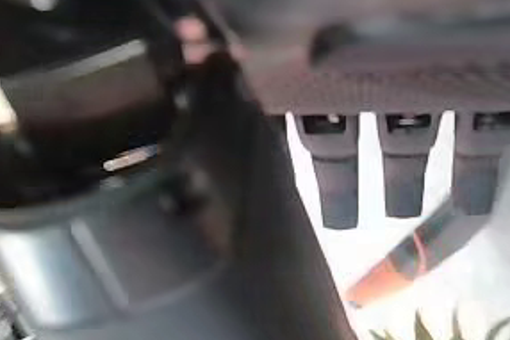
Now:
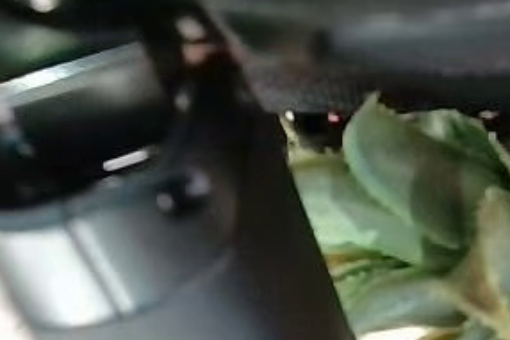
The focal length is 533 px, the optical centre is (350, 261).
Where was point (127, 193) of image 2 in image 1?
on the gripper
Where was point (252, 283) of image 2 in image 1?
on the gripper
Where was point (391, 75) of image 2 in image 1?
on the gripper
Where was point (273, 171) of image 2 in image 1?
on the gripper
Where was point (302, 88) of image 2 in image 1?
on the gripper
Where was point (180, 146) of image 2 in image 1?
on the gripper
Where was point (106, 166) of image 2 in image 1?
on the gripper
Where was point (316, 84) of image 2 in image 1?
on the gripper
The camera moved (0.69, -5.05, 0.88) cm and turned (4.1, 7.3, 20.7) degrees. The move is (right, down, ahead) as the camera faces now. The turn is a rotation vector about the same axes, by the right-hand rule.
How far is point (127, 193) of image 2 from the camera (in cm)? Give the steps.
Match in image 1: it moves with the camera, so can't triangulate
Estimated depth ≈ 4.8 cm
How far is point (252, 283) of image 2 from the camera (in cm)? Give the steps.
Match in image 1: it moves with the camera, so can't triangulate
Estimated depth ≈ 5.6 cm
